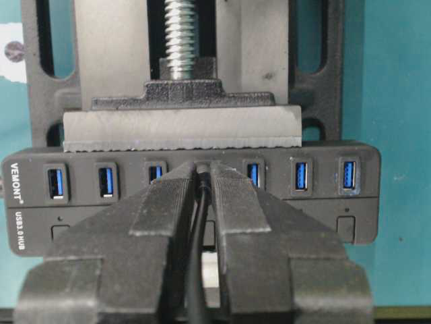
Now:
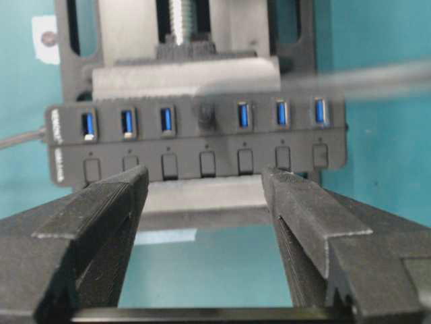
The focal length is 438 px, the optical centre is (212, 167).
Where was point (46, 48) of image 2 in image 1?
[11, 63]
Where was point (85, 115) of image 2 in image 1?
[54, 170]
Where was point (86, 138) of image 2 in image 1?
[54, 200]
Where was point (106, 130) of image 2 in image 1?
[79, 190]
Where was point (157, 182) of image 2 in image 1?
hidden
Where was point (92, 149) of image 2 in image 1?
[62, 213]
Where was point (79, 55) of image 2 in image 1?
[51, 74]
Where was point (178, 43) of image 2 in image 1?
[175, 79]
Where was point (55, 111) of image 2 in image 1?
[15, 165]
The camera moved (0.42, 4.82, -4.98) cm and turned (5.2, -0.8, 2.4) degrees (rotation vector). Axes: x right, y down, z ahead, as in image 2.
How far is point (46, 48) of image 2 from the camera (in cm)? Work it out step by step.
Match in image 1: (11, 63)
Lens distortion: small
With the camera's turn undone = (11, 63) rotated by (-5.2, 0.8, -2.4) degrees = (18, 113)
Disparity in y = 113 - 48 = 65 px
Pixels from centre = 113 - 167 = -54 px
Depth = (focal length · move down - pixels from centre · move ahead) / disparity = (438 · 4.82 - (-54) · (-4.98)) / 65 = (2111.16 - 268.92) / 65 = 1842.24 / 65 = 28.3 cm
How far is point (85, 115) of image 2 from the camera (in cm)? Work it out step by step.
Match in image 1: (54, 170)
Lens distortion: small
With the camera's turn undone = (54, 170) rotated by (-5.2, 0.8, -2.4) degrees = (61, 216)
Disparity in y = 216 - 115 = 101 px
Pixels from centre = 216 - 167 = 49 px
Depth = (focal length · move down - pixels from centre · move ahead) / disparity = (438 · 4.82 - 49 · (-4.98)) / 101 = (2111.16 - (-244.02)) / 101 = 2355.18 / 101 = 23.3 cm
